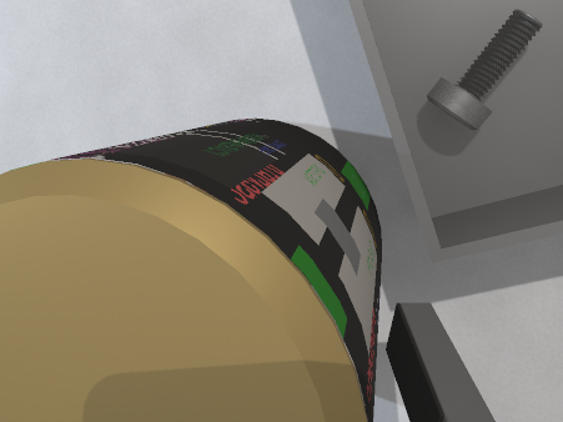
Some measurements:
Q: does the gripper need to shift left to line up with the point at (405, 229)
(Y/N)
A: N
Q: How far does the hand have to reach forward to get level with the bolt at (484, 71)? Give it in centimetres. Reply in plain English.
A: The remaining forward travel before the fingers are even with the bolt at (484, 71) is 3.6 centimetres.
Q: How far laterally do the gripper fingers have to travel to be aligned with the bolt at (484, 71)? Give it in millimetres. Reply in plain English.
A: The sideways correction needed to align the end effector with the bolt at (484, 71) is 69 millimetres right.
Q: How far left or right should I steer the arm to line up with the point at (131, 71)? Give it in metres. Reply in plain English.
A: To line the gripper up with the point at (131, 71), it needs to move 0.024 metres left.
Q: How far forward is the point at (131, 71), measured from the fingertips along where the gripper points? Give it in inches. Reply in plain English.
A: The point at (131, 71) lies ahead of the gripper tips, along the gripper axis, by 3.0 inches.
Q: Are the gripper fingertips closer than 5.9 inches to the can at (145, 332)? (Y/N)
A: Y
